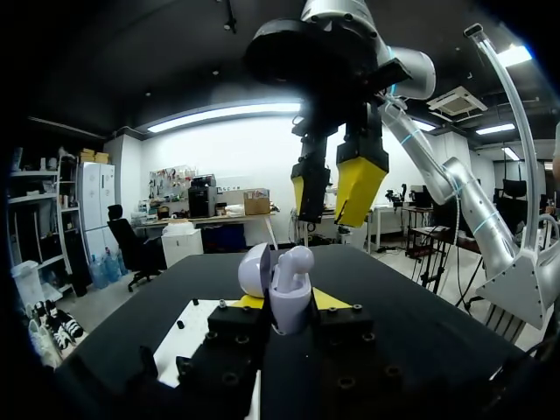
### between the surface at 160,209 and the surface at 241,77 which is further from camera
The surface at 160,209 is the more distant one.

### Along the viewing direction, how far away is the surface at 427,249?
The surface at 427,249 sits about 2.45 m away.

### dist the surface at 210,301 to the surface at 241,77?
I'd say 3.40 m.

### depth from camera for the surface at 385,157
I'd estimate 0.10 m.

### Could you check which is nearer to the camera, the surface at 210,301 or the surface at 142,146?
The surface at 210,301, it seems.

